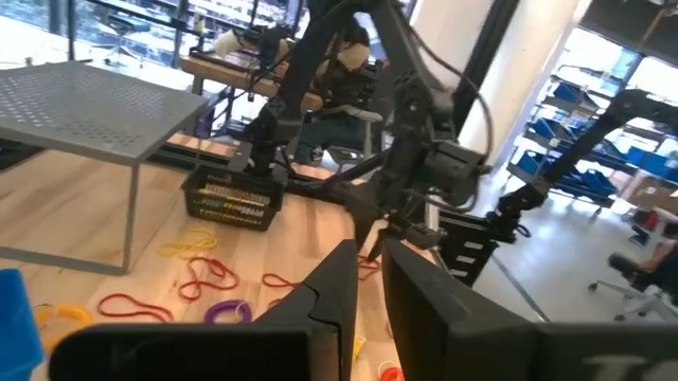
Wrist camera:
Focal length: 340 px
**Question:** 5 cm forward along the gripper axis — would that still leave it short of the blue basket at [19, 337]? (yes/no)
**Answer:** Yes.

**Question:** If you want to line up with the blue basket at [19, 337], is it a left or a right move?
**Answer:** left

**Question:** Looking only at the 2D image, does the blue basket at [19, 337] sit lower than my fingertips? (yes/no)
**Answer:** Yes.

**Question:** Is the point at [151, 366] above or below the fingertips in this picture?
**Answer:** Below.

